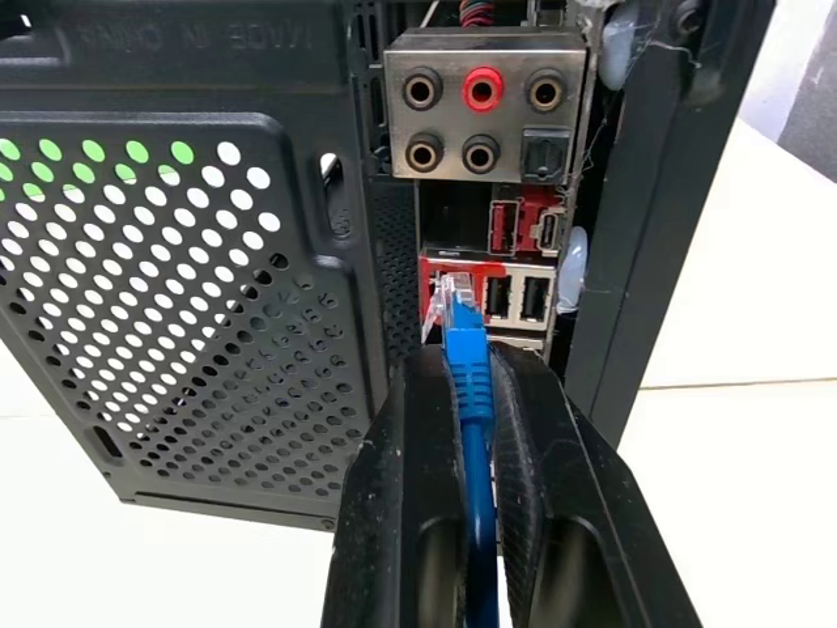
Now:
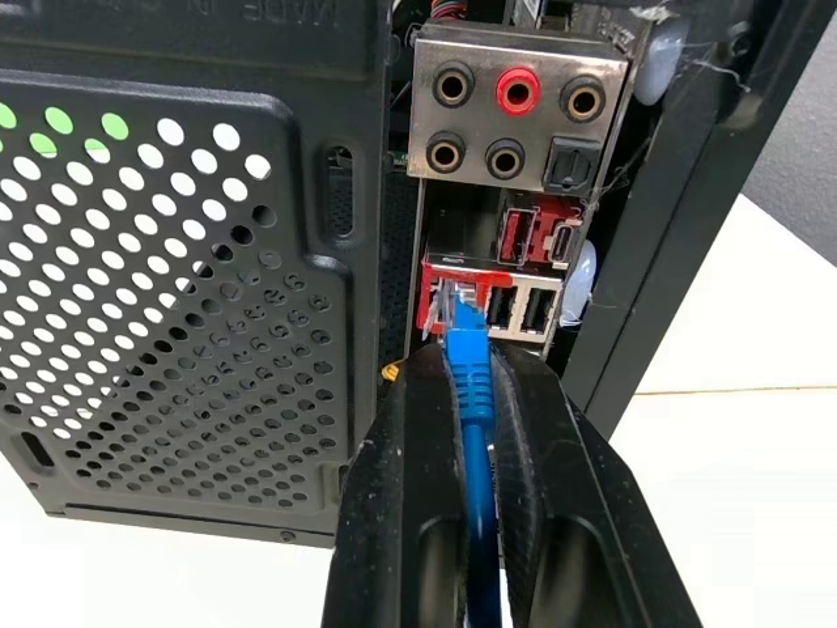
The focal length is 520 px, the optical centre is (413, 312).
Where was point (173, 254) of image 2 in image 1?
[197, 261]
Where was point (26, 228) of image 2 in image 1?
[78, 245]
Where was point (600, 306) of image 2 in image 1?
[594, 292]
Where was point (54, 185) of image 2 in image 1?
[95, 206]
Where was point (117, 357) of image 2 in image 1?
[162, 357]
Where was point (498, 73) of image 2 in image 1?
[463, 74]
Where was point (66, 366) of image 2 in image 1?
[121, 366]
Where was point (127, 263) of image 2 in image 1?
[161, 271]
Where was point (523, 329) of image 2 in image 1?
[523, 317]
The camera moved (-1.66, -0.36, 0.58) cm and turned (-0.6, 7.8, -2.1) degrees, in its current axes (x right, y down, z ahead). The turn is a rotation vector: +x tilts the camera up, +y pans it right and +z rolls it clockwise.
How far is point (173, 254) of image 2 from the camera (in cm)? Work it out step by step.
Same point in image 1: (197, 261)
Lens distortion: small
Corrected for the turn = (197, 261) rotated by (0.6, -7.8, 2.1) degrees = (110, 242)
Shift in x = 110 − 173 = -63 px
Pixels from centre = 110 − 413 = -303 px
Depth = (focal length × move right − pixels from centre × move ahead) ÷ shift = (520 × (-1.66) − (-303) × 0.58) ÷ (-63) = (-863.2 − (-175.74)) ÷ (-63) = -687.46 ÷ (-63) = 10.9 cm
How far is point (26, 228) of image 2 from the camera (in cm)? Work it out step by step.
Same point in image 1: (78, 245)
Lens distortion: small
Corrected for the turn = (78, 245) rotated by (0.6, -7.8, 2.1) degrees = (-30, 217)
Shift in x = -30 − 26 = -56 px
Pixels from centre = -30 − 413 = -443 px
Depth = (focal length × move right − pixels from centre × move ahead) ÷ shift = (520 × (-1.66) − (-443) × 0.58) ÷ (-56) = (-863.2 − (-256.94)) ÷ (-56) = -606.26 ÷ (-56) = 10.8 cm
